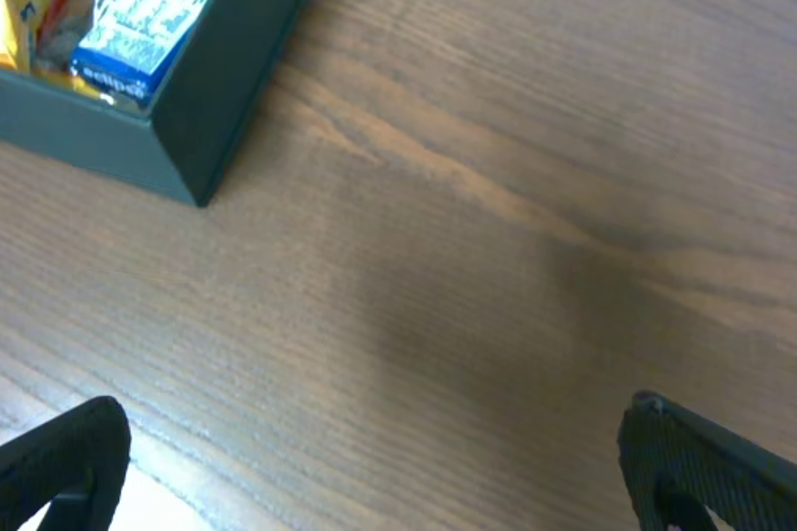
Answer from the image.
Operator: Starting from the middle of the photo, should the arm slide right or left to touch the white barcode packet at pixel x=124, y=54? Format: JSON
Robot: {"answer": "left"}
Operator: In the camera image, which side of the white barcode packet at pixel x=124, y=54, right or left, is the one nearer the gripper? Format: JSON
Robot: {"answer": "right"}
